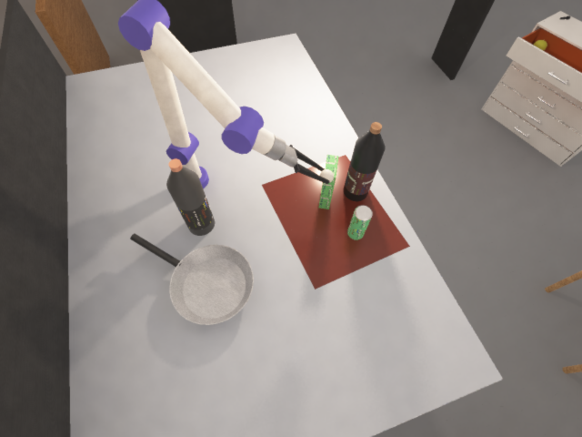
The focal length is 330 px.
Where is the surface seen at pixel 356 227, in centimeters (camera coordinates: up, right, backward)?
(-2.6, 20.1, -100.9)

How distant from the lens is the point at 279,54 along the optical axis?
1.569 metres

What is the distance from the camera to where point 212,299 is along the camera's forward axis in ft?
3.187

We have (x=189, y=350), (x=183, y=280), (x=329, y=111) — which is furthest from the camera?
(x=329, y=111)

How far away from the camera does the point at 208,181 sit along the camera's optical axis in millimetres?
1184

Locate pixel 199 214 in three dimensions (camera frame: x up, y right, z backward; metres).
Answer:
(0.012, -0.270, -0.978)

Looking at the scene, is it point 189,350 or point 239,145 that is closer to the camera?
point 239,145

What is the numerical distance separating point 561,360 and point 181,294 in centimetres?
171.4

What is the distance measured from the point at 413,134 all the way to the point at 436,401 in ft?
5.819

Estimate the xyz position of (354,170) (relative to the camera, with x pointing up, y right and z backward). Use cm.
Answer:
(14.9, 19.8, -103.5)

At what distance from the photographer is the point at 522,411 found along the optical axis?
4.654ft

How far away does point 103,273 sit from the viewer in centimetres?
100.9

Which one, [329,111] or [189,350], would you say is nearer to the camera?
[189,350]

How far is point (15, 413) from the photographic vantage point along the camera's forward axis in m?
0.659

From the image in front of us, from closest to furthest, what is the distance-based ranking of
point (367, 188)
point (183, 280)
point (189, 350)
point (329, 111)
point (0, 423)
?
point (0, 423) < point (189, 350) < point (183, 280) < point (367, 188) < point (329, 111)

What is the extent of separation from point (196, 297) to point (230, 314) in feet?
0.398

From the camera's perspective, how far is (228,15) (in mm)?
2209

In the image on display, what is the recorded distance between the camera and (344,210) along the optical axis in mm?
1136

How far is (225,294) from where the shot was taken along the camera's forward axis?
3.212 feet

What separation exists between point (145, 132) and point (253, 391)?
1.021m

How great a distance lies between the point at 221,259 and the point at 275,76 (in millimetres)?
902

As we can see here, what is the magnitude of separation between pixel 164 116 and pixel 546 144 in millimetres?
2306

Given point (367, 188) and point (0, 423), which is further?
point (367, 188)
